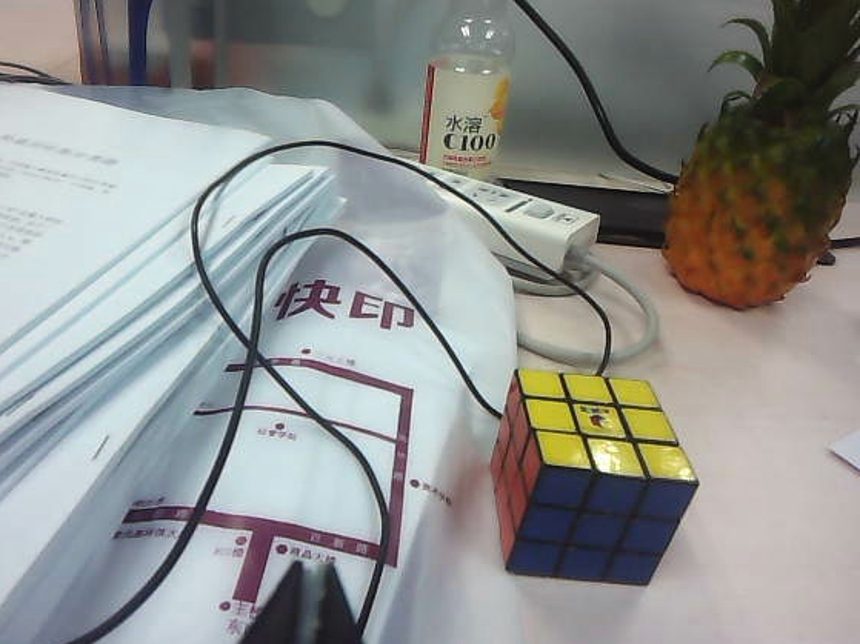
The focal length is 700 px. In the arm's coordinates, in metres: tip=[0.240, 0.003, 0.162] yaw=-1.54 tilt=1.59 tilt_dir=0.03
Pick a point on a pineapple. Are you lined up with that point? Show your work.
Pineapple: pixel (760, 202)
Going straight down, the gripper lands: below the picture
Gap right in the picture ≈ 0.241 m
Gap up in the picture ≈ 0.339 m
Picture right, in the arm's axes = (cos(yaw), sin(yaw)) = (cos(-1.54), sin(-1.54)) = (0.031, -1.000)
Picture up, in the arm's axes = (-sin(yaw), cos(yaw)) = (1.000, 0.031)
Move = gap right · picture right + gap up · picture up = 0.241 · (0.031, -1.000) + 0.339 · (1.000, 0.031) = (0.346, -0.230) m
Target = tip + move = (0.240, 0.003) + (0.346, -0.230) = (0.586, -0.227) m
Distance to move = √(0.346² + (-0.230)²) = 0.415 m
Lined up (within 0.02 m)? 0.415 ≥ 0.02, so no
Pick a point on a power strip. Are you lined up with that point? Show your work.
Power strip: pixel (522, 219)
Going straight down, the gripper lands: below the picture
Gap right in the picture ≈ 0.104 m
Gap up in the picture ≈ 0.361 m
Picture right, in the arm's axes = (cos(yaw), sin(yaw)) = (cos(-1.54), sin(-1.54)) = (0.031, -1.000)
Picture up, in the arm's axes = (-sin(yaw), cos(yaw)) = (1.000, 0.031)
Move = gap right · picture right + gap up · picture up = 0.104 · (0.031, -1.000) + 0.361 · (1.000, 0.031) = (0.364, -0.093) m
Target = tip + move = (0.240, 0.003) + (0.364, -0.093) = (0.604, -0.090) m
Distance to move = √(0.364² + (-0.093)²) = 0.376 m
Lined up (within 0.02 m)? 0.376 ≥ 0.02, so no
